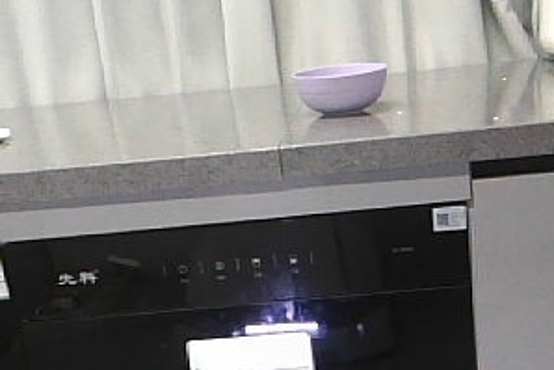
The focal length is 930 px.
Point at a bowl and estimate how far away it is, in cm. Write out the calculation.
Location: (339, 90)
Edge pixels: (296, 89), (382, 89)
Apparent size = 382 - 296 = 86 px
Physical size ≈ 12.0 cm
Depth = focal length × physical size / apparent size = 930 × 12.0 / 86 = 129.8 cm
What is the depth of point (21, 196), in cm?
113.9
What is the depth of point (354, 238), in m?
1.16
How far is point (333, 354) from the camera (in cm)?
121.1
